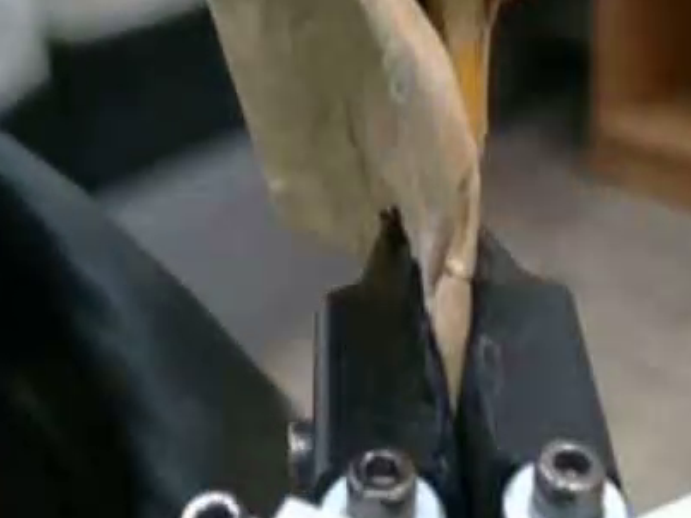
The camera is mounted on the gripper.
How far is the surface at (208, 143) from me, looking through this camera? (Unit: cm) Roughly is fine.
83cm
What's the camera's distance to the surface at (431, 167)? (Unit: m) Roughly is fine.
0.12m
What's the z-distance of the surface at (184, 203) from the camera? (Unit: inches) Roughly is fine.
31in
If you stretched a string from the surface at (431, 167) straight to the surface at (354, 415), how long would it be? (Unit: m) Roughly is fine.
0.03m
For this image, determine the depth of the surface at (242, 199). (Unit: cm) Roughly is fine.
85cm
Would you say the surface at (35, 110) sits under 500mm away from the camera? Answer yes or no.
No
